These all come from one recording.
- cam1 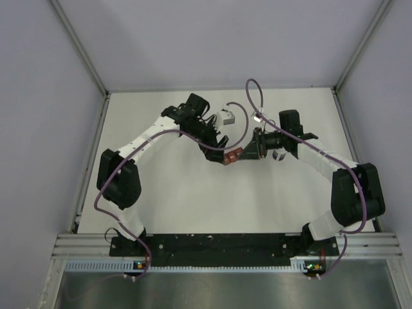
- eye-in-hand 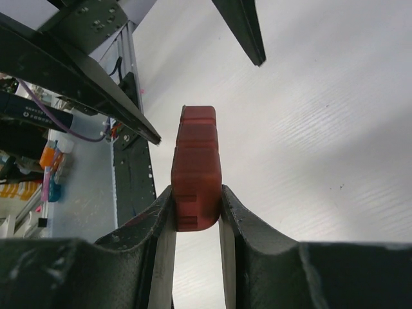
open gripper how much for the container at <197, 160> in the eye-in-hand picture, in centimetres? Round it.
approx. 2 centimeters
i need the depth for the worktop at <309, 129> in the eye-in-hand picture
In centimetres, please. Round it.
approx. 28 centimeters
